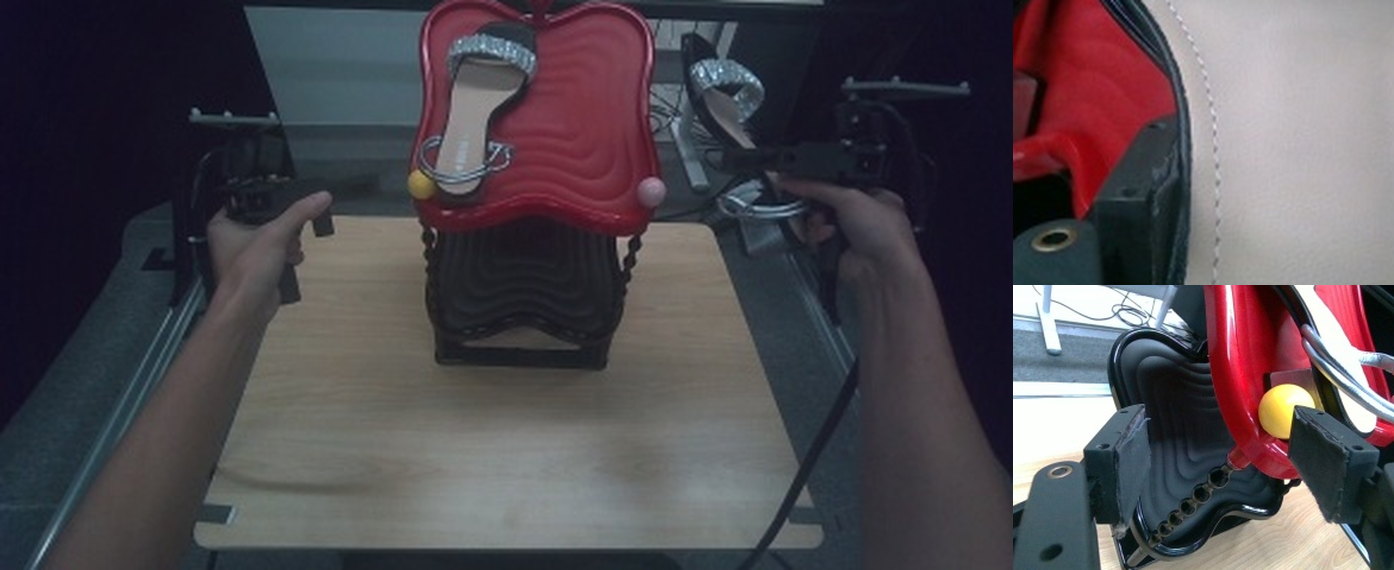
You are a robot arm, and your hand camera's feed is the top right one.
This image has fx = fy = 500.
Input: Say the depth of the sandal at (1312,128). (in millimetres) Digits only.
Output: 79
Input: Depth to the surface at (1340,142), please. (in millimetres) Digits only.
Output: 78
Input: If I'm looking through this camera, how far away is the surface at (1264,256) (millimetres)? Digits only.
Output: 74
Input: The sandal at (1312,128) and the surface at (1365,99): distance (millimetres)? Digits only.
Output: 10
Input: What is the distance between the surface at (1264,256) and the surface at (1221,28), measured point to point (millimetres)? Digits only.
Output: 39
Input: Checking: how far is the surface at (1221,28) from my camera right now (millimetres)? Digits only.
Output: 86
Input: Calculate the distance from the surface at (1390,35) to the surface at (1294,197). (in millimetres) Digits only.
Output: 33
